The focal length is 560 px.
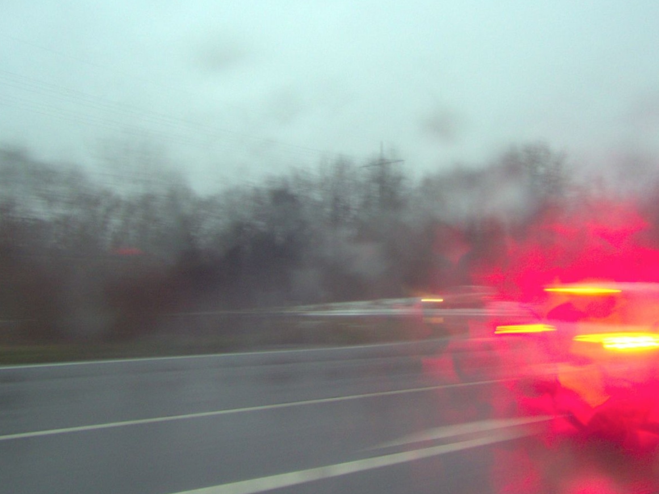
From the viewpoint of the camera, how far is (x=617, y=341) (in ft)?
18.3

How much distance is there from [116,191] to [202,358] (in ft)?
54.5

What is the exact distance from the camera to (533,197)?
5544 cm

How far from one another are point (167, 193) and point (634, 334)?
21.8 metres

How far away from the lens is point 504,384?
6.13 m

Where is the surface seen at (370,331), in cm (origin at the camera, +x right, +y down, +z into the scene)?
(100, 199, 1371)

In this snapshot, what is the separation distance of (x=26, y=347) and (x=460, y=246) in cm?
5404

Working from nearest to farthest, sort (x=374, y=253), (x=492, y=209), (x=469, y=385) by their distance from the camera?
(x=469, y=385) → (x=374, y=253) → (x=492, y=209)

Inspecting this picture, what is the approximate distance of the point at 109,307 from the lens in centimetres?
1475

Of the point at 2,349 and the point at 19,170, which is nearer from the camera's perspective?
the point at 2,349

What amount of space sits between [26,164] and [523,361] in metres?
21.1

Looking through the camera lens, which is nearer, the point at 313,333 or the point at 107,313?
the point at 313,333

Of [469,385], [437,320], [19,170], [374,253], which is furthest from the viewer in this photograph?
[374,253]

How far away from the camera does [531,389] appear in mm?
5905

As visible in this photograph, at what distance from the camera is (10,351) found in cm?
880

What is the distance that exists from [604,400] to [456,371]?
262cm

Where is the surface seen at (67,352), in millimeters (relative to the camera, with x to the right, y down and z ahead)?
(-4148, 1600, 8569)

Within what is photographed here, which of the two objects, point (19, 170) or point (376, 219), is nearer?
point (19, 170)

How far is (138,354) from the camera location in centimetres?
895

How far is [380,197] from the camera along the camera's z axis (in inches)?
1958

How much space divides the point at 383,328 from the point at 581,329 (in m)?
8.69

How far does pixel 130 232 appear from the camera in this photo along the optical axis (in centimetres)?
2295

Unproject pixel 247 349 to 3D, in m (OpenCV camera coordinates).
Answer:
(-1.51, 1.80, 10.13)
